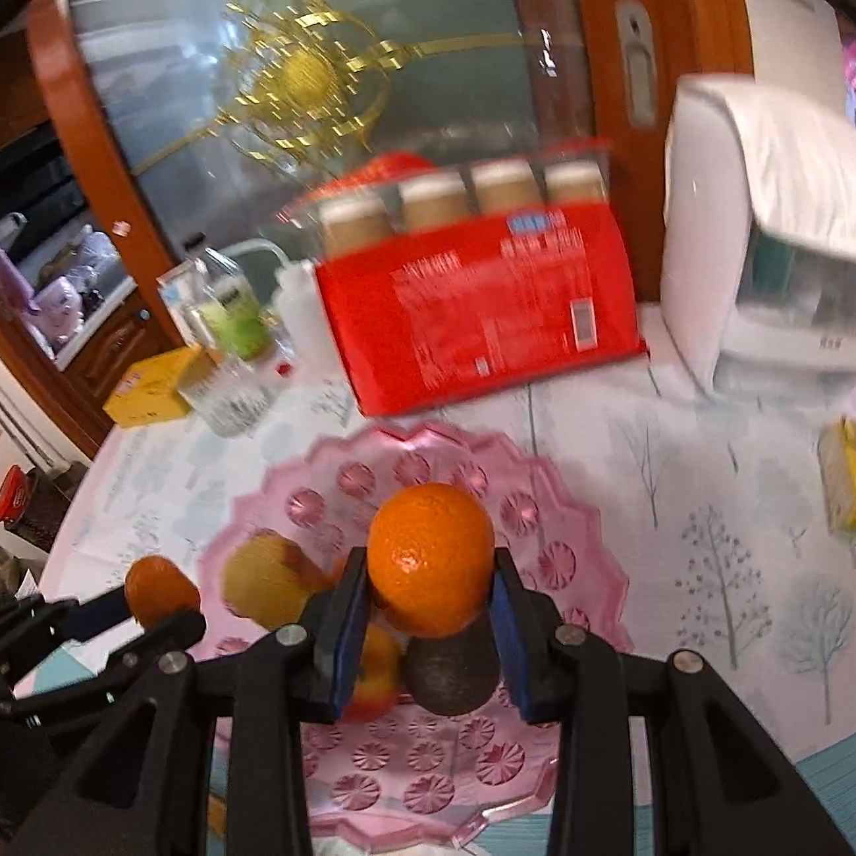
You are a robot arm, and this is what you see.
The small orange fruit at (428, 548) — how wide is it in reality? 3.6 centimeters
What's the distance between the plate at (400, 779) and the small orange fruit at (428, 548)? 17.6 centimeters
Estimate how far from the lens the plate is. 17.4 centimeters
